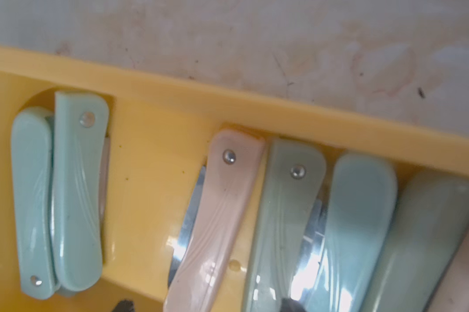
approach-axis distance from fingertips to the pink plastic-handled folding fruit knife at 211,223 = 35 mm
